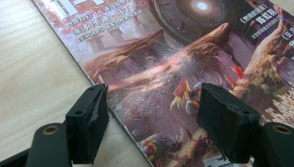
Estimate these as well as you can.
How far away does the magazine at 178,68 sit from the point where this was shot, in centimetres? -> 13.0 centimetres.
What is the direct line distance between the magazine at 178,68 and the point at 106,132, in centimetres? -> 6.9 centimetres.
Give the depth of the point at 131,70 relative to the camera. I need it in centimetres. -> 12.3 centimetres.
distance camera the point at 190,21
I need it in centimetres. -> 15.4 centimetres.
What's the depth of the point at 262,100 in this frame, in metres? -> 0.112 metres.
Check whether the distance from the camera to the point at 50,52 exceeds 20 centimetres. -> Nope.
